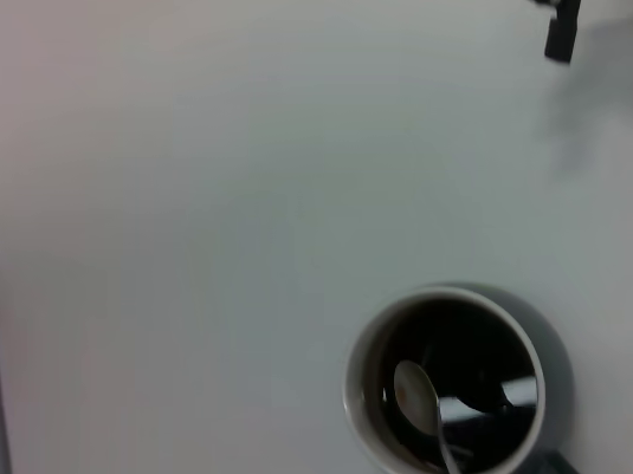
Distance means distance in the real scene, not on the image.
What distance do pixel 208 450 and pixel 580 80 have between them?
27.7cm

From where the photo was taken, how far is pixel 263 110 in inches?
16.63

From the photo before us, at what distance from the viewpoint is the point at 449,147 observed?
1.242 feet

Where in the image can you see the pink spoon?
[440,445]

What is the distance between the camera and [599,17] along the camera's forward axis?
14.23 inches

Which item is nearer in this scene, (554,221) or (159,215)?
(554,221)

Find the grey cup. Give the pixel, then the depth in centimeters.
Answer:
(445, 389), 33.8 centimeters

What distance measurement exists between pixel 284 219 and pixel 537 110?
0.146m

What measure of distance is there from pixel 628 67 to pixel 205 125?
0.768 ft

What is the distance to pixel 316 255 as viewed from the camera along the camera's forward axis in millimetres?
396

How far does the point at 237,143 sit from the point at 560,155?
7.13 inches

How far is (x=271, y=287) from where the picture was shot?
403mm

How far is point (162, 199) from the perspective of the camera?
439 millimetres

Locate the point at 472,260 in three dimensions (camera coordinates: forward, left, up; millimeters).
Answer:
(364, -79, -12)

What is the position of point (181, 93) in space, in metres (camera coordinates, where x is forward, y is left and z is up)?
(0.446, 0.083, 0.088)

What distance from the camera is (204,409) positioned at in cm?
40.7

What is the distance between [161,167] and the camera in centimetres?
44.3

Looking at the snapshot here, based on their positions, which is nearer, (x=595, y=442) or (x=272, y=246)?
(x=595, y=442)
